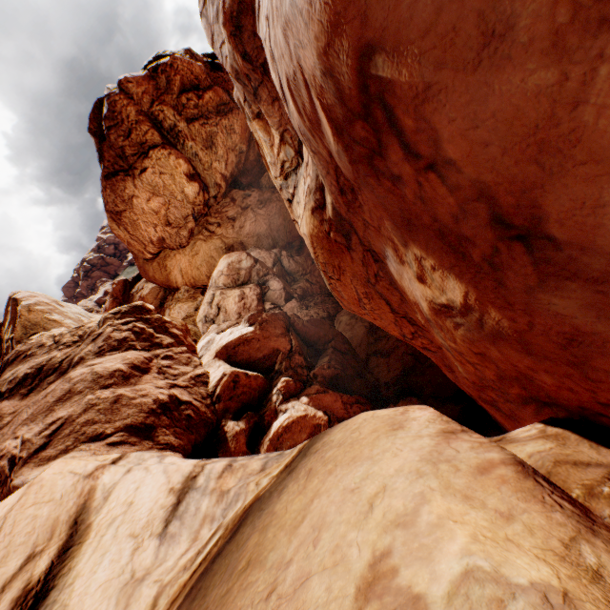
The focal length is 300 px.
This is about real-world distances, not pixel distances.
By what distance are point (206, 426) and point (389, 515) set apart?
16.9m

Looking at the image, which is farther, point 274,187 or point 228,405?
point 274,187

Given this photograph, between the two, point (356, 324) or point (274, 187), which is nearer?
point (356, 324)

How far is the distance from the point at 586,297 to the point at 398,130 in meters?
3.12

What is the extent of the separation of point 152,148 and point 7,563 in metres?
33.4

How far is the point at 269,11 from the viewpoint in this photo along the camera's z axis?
21.1 feet

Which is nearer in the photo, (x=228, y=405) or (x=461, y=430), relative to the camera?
(x=461, y=430)

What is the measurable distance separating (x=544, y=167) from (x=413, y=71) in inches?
65.6

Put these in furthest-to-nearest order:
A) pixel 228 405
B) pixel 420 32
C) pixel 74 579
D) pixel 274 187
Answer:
pixel 274 187, pixel 228 405, pixel 74 579, pixel 420 32

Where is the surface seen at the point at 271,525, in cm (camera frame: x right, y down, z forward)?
(-27, 177, 245)

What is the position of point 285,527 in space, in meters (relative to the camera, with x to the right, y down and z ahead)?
(-0.15, 1.68, 2.31)

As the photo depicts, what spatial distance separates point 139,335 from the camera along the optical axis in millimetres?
20984

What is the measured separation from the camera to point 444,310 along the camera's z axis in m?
6.54

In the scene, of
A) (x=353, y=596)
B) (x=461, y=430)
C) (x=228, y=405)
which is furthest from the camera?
(x=228, y=405)

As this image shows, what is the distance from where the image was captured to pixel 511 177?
11.1 feet

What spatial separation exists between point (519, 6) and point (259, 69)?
1035 centimetres

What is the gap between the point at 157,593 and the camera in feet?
9.05

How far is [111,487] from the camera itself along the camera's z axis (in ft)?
14.4

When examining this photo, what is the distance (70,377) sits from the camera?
1731 cm

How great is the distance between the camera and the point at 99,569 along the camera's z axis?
333 cm

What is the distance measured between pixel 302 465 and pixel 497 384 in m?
5.55

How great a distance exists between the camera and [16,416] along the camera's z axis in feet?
54.2

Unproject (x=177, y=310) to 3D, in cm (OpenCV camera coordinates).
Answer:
(-1583, 65, 3794)
